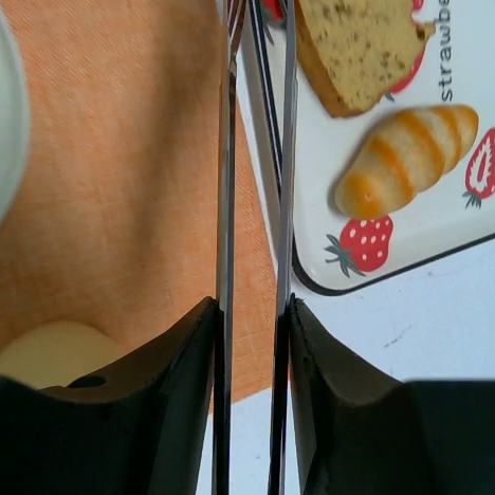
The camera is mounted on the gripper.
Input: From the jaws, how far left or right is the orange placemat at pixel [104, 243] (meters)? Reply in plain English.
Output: To be in line with the orange placemat at pixel [104, 243], the fingertips should slide 0.088 meters left.
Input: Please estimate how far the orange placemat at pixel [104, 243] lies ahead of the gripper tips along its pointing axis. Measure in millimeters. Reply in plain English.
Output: Projected onto the approach axis, the distance from the fingertips to the orange placemat at pixel [104, 243] comes to 72 millimeters.
